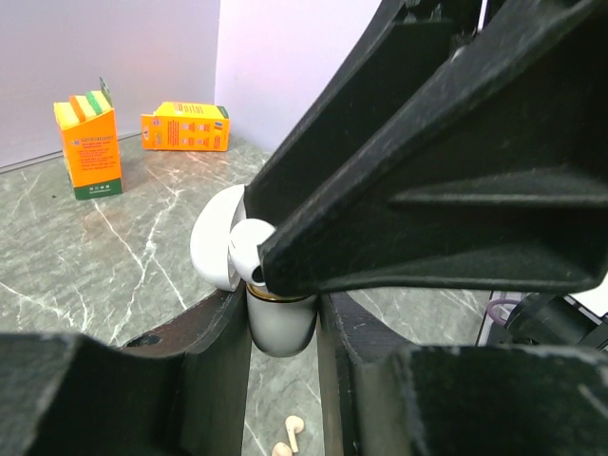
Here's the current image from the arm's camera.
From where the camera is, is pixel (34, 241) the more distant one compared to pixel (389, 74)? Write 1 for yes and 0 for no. 1
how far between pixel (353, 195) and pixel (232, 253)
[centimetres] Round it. Best guess: 4 centimetres.
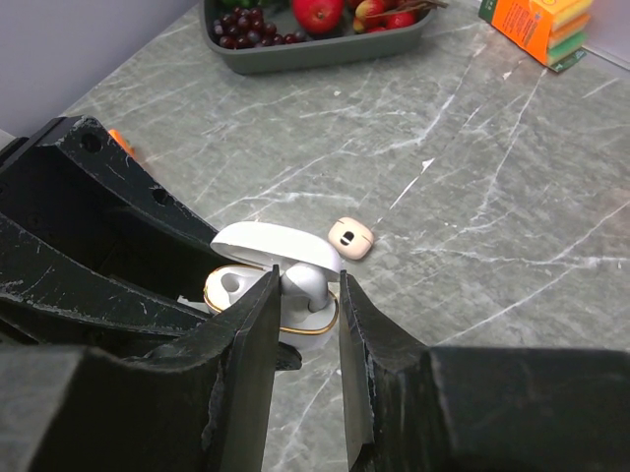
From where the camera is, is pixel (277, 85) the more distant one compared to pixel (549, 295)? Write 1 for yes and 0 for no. 1
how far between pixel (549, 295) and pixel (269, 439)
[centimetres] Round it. Best guess: 36 centimetres.
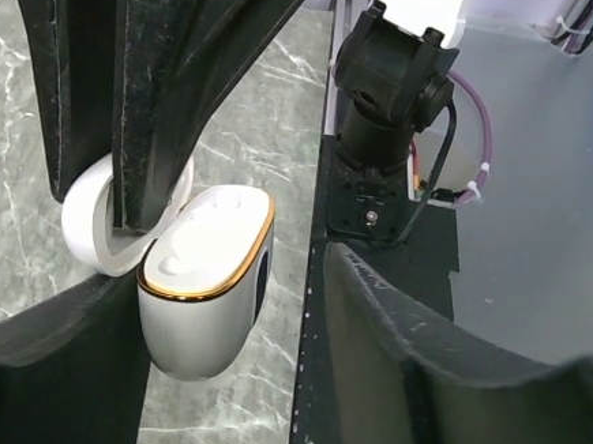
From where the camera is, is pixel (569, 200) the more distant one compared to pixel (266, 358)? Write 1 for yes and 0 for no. 1
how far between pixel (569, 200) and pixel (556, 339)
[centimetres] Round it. Best guess: 15 centimetres.
